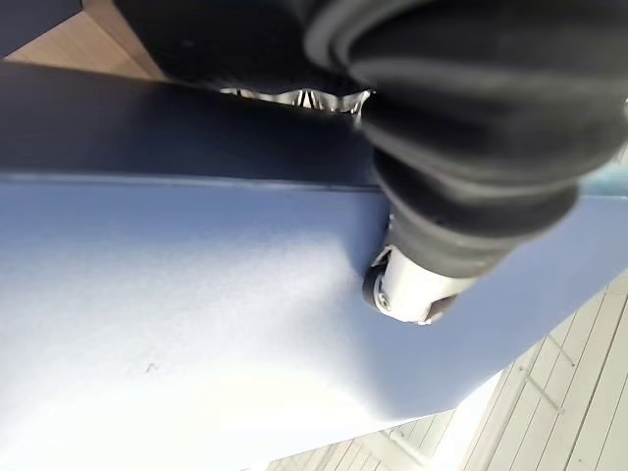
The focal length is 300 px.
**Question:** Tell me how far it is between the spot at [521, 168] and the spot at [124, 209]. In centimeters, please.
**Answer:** It's about 8.2 centimeters.

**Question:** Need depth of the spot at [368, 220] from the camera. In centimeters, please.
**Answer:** It's roughly 8.9 centimeters from the lens.

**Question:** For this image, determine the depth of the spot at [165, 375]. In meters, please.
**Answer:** About 0.114 meters from the camera.

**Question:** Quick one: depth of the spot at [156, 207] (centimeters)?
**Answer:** Its depth is about 7.2 centimeters.

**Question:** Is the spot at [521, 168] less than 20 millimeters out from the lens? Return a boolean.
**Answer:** False

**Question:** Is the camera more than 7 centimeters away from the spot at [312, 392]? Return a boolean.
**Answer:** True

